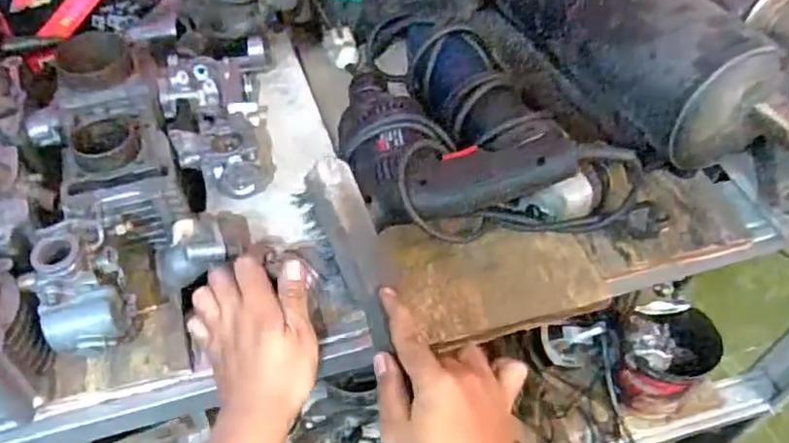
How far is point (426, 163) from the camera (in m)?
0.534
